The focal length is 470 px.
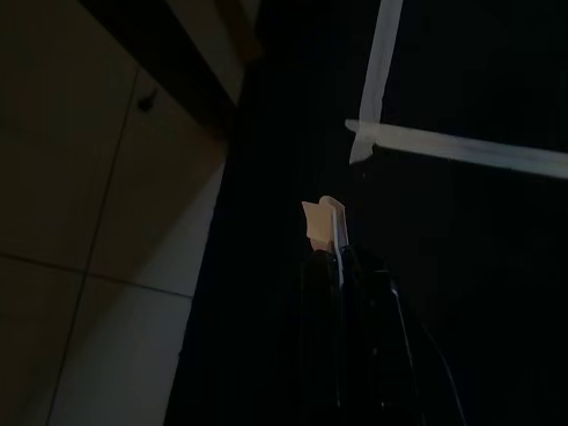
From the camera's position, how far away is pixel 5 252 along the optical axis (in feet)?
2.644

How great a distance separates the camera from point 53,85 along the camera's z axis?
81.5 centimetres

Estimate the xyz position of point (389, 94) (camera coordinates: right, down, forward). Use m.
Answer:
(0.159, -0.178, 0.702)

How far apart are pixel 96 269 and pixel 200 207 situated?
7.82 inches

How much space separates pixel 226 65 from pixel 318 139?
0.197 metres

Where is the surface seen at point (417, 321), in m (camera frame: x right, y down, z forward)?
(0.023, 0.018, 0.080)

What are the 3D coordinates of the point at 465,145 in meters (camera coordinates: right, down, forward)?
(0.263, -0.098, 0.675)

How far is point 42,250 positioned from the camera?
791 mm

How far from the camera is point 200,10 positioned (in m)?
0.775

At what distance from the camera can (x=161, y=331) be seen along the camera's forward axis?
0.725 m

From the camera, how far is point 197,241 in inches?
28.76

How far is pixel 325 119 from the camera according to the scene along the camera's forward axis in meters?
0.712

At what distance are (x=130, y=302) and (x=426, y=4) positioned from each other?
65.1 centimetres

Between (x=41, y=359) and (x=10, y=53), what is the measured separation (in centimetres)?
52.9

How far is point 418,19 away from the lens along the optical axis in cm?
71.2

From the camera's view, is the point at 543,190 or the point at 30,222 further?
the point at 30,222

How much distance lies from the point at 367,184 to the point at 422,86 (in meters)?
0.170

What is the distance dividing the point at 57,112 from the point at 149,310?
377 millimetres

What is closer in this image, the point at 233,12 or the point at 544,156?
the point at 544,156

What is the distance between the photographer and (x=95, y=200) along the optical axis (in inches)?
30.60
